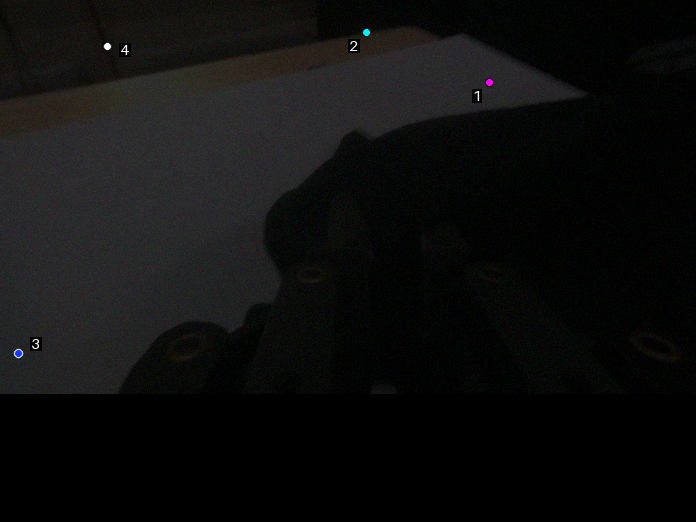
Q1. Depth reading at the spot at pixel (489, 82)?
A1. 18 inches

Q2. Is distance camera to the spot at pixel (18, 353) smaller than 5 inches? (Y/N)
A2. N

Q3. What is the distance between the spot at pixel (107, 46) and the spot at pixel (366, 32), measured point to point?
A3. 38 inches

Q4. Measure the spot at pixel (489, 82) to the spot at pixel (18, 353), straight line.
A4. 19 inches

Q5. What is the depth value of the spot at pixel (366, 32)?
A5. 57 inches

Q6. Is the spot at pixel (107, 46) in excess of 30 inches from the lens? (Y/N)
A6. Y

